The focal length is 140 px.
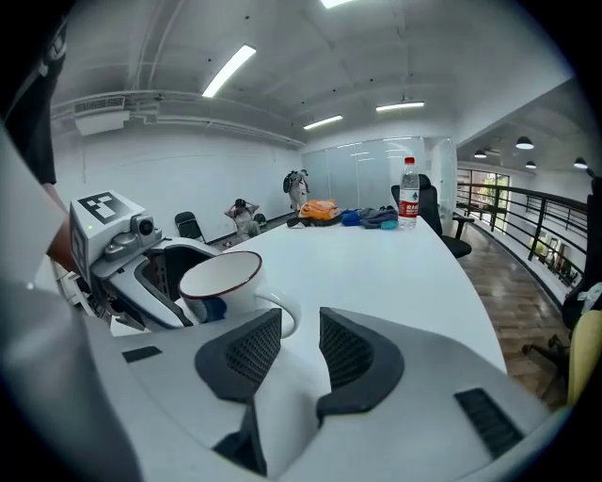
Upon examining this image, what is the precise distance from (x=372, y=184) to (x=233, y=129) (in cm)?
452.7

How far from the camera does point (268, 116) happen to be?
3631 mm

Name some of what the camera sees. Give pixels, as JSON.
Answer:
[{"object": "cup", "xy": [221, 282]}, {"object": "water bottle", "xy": [407, 192]}]

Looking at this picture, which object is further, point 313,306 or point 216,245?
point 216,245

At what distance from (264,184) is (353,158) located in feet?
10.46

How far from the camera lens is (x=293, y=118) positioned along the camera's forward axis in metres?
4.16

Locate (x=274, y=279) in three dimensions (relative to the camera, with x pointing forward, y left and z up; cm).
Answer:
(27.7, 4.9, -8.1)

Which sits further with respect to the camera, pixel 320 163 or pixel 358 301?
pixel 320 163

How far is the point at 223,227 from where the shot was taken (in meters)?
3.54

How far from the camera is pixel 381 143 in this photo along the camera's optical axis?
3.73 m

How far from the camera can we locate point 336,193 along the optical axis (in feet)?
16.80

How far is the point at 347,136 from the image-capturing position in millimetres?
4229

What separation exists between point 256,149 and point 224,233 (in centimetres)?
283.2

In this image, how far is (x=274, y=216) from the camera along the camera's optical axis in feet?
16.23

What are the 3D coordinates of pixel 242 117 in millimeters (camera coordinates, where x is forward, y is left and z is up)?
(2979, 1510, 3277)

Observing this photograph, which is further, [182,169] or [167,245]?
[182,169]

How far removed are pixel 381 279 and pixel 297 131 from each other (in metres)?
6.27

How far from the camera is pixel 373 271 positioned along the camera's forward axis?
0.25 m
